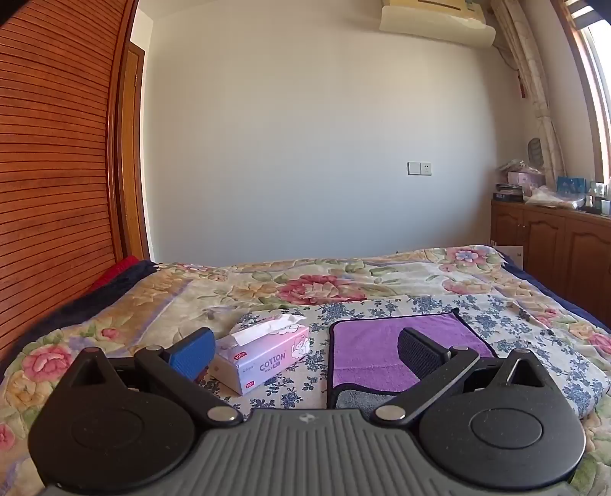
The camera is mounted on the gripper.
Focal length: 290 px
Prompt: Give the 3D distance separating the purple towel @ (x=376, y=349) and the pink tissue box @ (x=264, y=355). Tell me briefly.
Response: 19.7 centimetres

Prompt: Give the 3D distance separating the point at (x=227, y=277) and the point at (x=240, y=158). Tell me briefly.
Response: 103.2 centimetres

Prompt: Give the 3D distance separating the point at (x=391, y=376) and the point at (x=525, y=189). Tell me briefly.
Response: 172.0 centimetres

